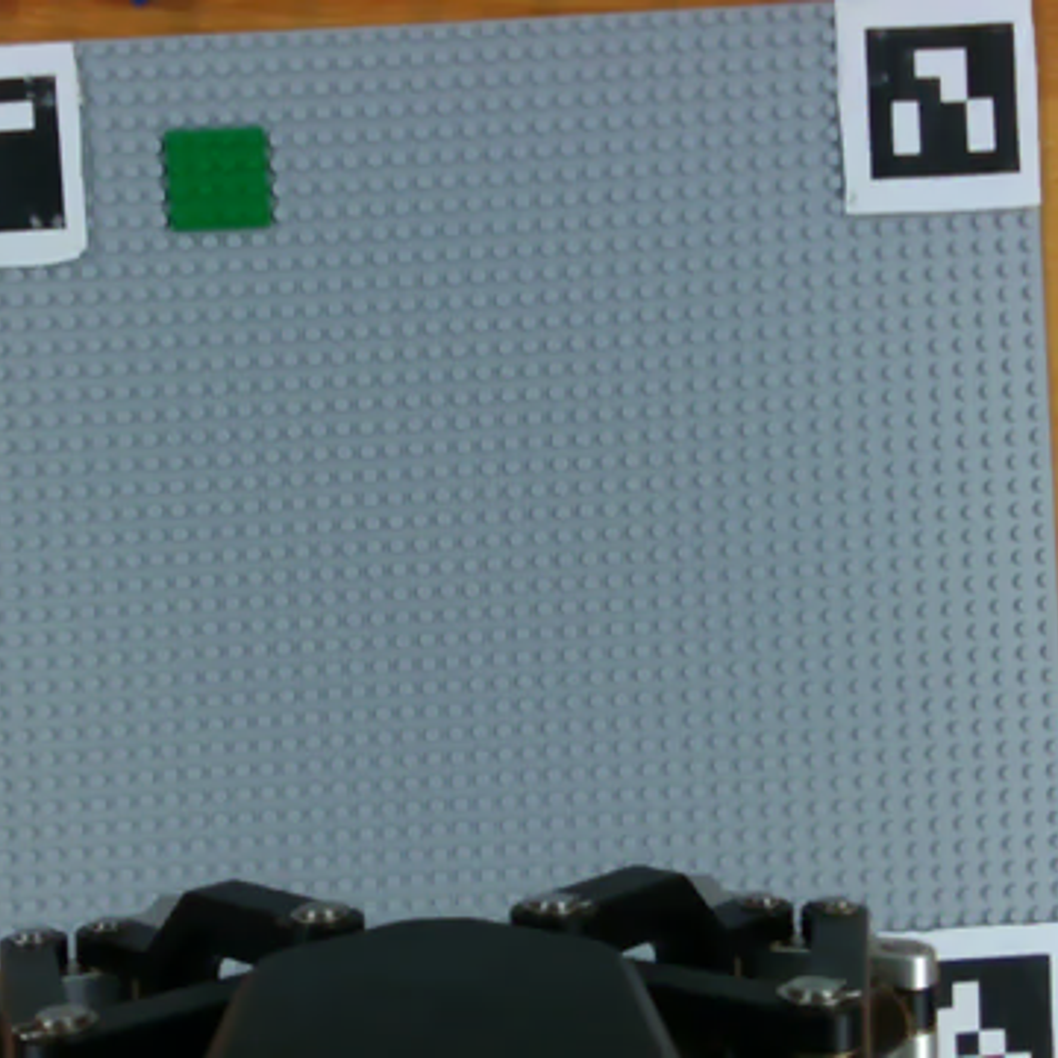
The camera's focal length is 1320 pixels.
(1) If the box drawn around the grey baseplate is expanded until it covers the green block located at [216, 160] too, which vertical edge of the box stays where it was, the right or left one?
a) left
b) right
Solution: b
(2) After a 180-degree roll of the camera about its lens axis, is the green block located at [216, 160] pictured to the left or right of the grey baseplate?
a) right
b) left
Solution: a
(3) If the picture were flipped upside down, would the grey baseplate be above the green block located at [216, 160]?
a) no
b) yes
Solution: b
